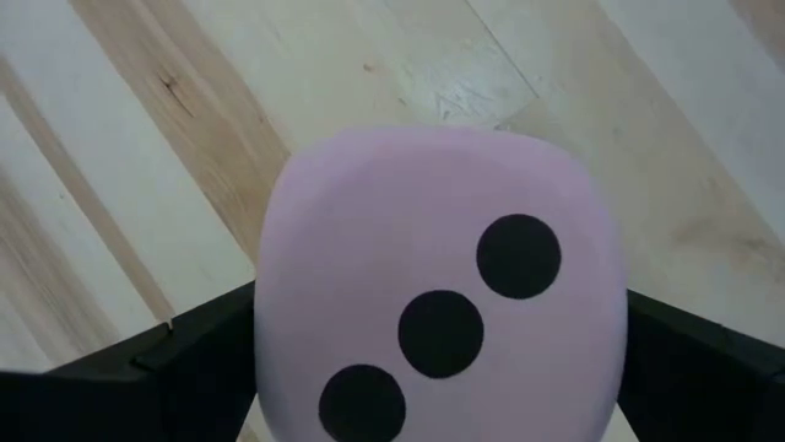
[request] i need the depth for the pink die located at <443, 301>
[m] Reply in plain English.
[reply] It's 0.076 meters away.
